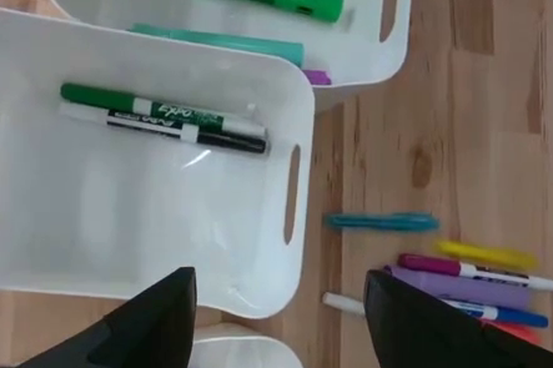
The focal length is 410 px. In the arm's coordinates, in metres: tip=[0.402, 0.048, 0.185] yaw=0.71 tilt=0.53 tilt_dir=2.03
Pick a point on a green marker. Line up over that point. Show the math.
Green marker: pixel (81, 94)
Spot straight below the gripper: (234, 289)
Offset right in the image ≈ -0.102 m
Offset up in the image ≈ 0.126 m
Image right, in the arm's axes = (cos(yaw), sin(yaw)) = (cos(0.71), sin(0.71)) = (0.758, 0.652)
Image up, in the arm's axes = (-sin(yaw), cos(yaw)) = (-0.652, 0.758)
Move = offset right * image right + offset up * image up = -0.102 * (0.758, 0.652) + 0.126 * (-0.652, 0.758) = (-0.159, 0.029) m
Goal = tip + move = (0.402, 0.048) + (-0.159, 0.029) = (0.243, 0.077) m
Distance to move = sqrt((-0.159)^2 + 0.029^2) = 0.162 m
Lined up before moving (within 0.02 m)? 0.162 >= 0.02, so no
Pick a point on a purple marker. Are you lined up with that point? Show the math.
Purple marker: pixel (447, 287)
Spot straight below the gripper: (234, 289)
Offset right in the image ≈ 0.161 m
Offset up in the image ≈ 0.002 m
Image right, in the arm's axes = (cos(yaw), sin(yaw)) = (cos(0.71), sin(0.71)) = (0.758, 0.652)
Image up, in the arm's axes = (-sin(yaw), cos(yaw)) = (-0.652, 0.758)
Move = offset right * image right + offset up * image up = 0.161 * (0.758, 0.652) + 0.002 * (-0.652, 0.758) = (0.121, 0.106) m
Goal = tip + move = (0.402, 0.048) + (0.121, 0.106) = (0.523, 0.154) m
Distance to move = sqrt(0.121^2 + 0.106^2) = 0.161 m
Lined up (within 0.02 m)? 0.161 >= 0.02, so no
